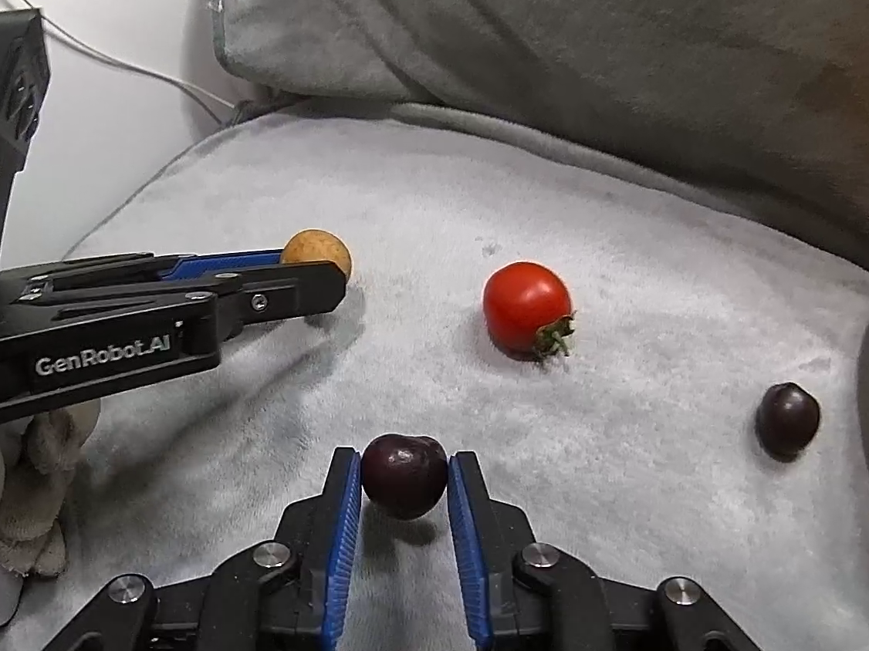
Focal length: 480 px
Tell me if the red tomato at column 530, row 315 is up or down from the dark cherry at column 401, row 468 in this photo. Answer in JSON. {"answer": "up"}
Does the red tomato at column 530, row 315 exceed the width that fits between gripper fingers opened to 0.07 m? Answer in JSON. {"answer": false}
